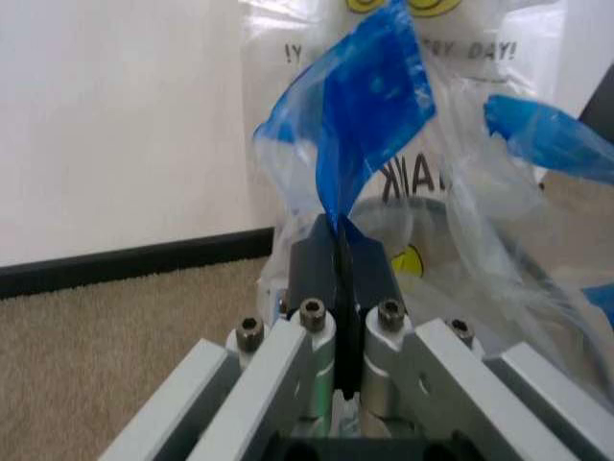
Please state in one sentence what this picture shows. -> The picture shows a robotic gripper holding a blue part of a clear plastic bag above a brown carpeted floor, beside a white wall.
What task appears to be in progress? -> The gripper appears to be grasping a plastic bag by its blue portion.
Say the depth of the point at (410, 98). Report lengths in cm. -> 14.4 centimetres, roughly.
Which is the more distant of the point at (329, 131) and the point at (598, 66)? -> The point at (598, 66), by depth.
What's the camera depth reading for the point at (374, 280), in cm? -> About 10.0 centimetres.
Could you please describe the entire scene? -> A gripper with black fingertips and pale metal linkages extends from the bottom of the view and pinches a piece of blue and clear plastic. Behind it is a translucent plastic bag with dark lettering and yellow printed designs, with further blue plastic at the right. The background consists of a white wall with a black baseboard and a brown carpeted floor.
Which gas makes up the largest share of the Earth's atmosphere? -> Nitrogen makes up the largest share of the Earth's atmosphere.
Depth comparison between the crumpled blue handle seen at (369, 107) and the point at (82, 64): which is farther? -> I'd go with the point at (82, 64).
